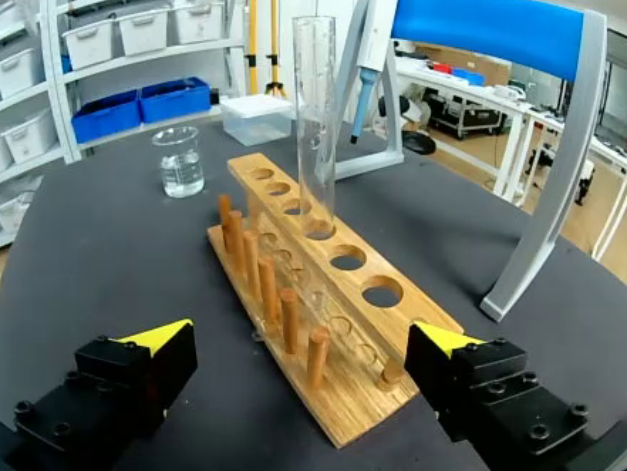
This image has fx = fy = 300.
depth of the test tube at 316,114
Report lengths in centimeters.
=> 13.8 centimeters.
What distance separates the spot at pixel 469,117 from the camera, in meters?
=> 2.747 meters.
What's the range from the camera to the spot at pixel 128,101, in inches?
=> 65.1 inches.
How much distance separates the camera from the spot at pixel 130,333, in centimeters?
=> 20.9 centimeters.
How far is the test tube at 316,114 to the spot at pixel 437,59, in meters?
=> 3.378 meters.
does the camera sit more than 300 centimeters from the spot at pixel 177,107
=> No.
